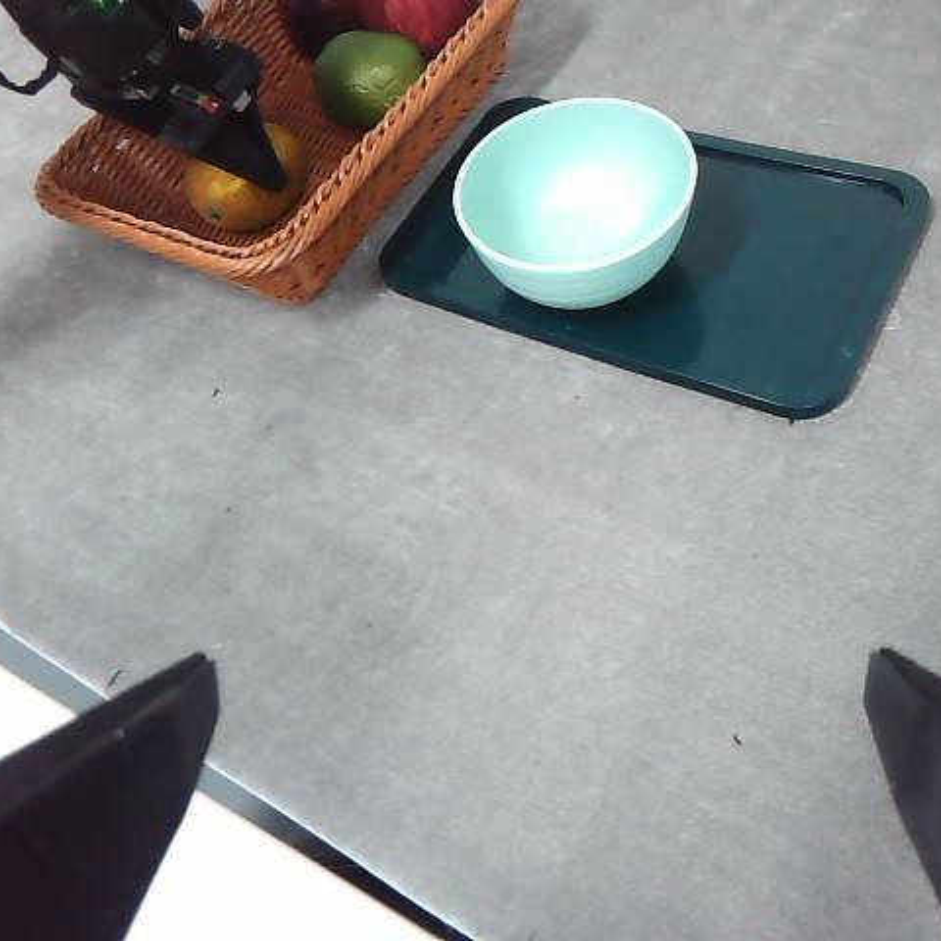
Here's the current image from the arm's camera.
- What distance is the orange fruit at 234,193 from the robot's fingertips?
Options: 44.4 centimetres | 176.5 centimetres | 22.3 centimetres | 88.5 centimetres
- 44.4 centimetres
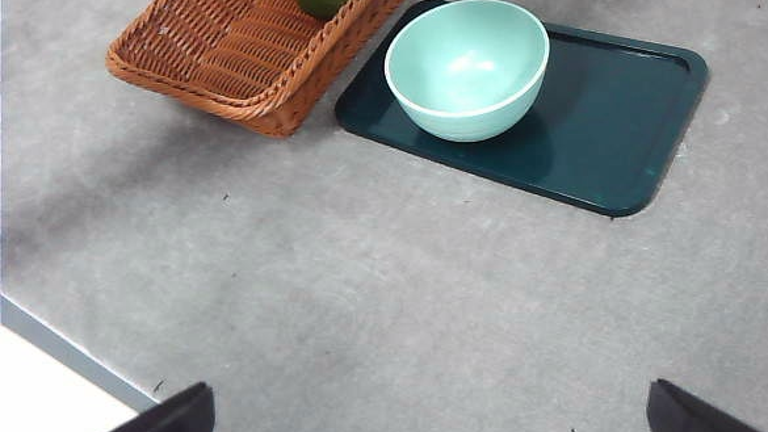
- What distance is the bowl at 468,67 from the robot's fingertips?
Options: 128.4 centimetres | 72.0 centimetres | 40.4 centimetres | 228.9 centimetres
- 40.4 centimetres
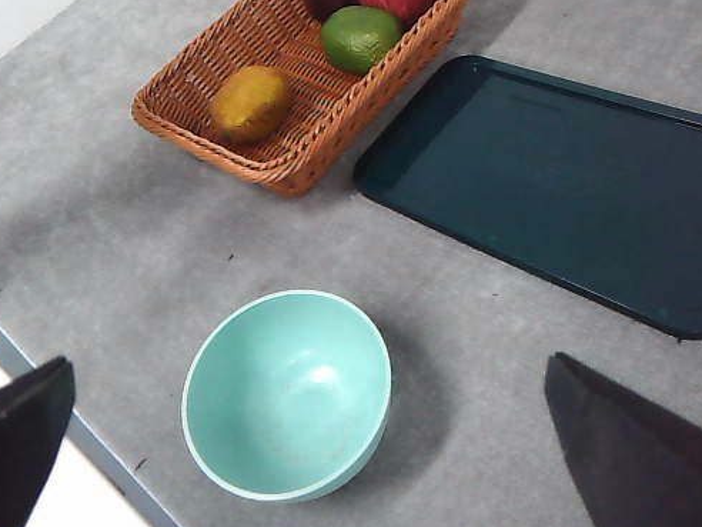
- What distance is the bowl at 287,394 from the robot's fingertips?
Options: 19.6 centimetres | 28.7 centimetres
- 28.7 centimetres
